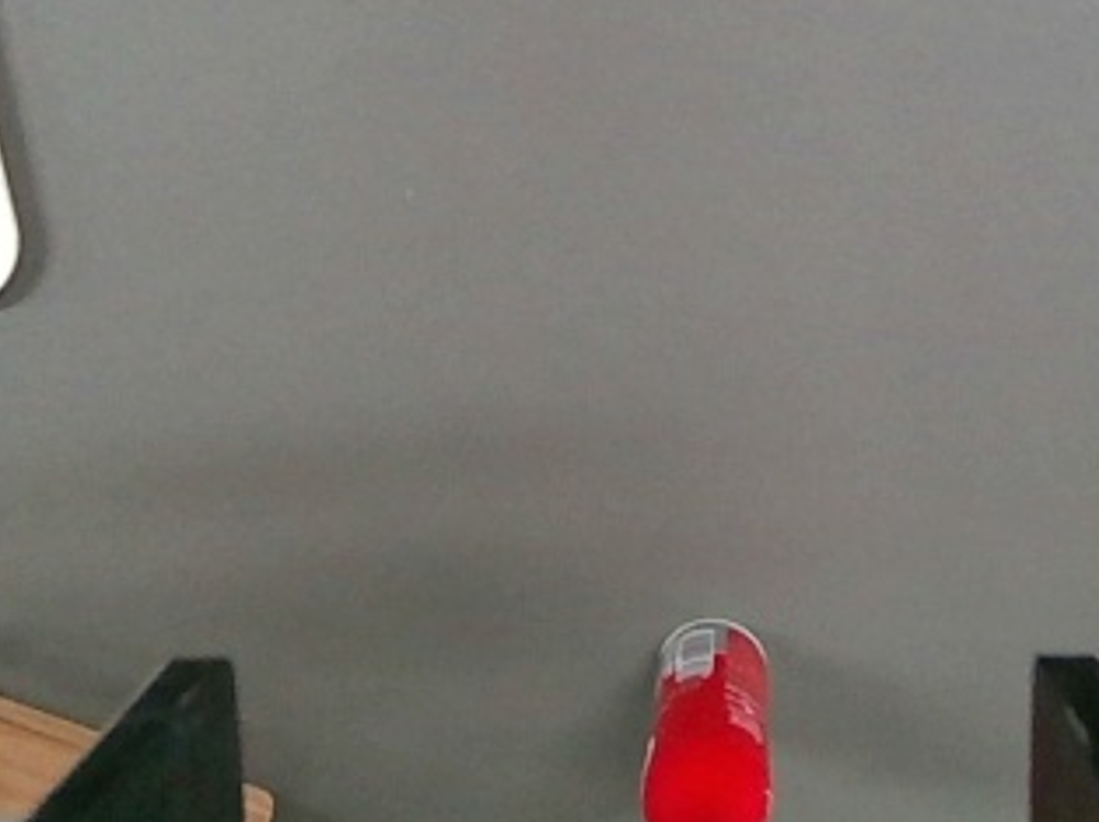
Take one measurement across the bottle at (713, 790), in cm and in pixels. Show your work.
True span ≈ 5.1 cm
Opposite edges: (642, 790), (771, 790)
Apparent span = 771 - 642 = 129 px
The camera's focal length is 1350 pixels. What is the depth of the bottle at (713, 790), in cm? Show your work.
Distance from the camera = focal length * true span / apparent span = 1350 * 5.1 / 129 = 53.4 cm
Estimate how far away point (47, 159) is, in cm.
61.4
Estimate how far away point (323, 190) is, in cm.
61.5
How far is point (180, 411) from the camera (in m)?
0.63
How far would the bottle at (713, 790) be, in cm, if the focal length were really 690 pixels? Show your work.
Distance from the camera = focal length * true span / apparent span = 690 * 5.1 / 129 = 27.3 cm
